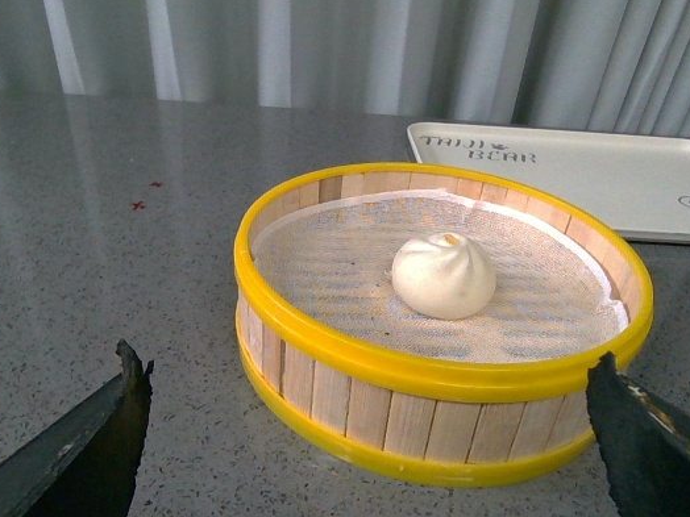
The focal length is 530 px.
The steamer basket is roughly 6.8 inches across.
Looking at the tray and the steamer basket, the one further back is the tray.
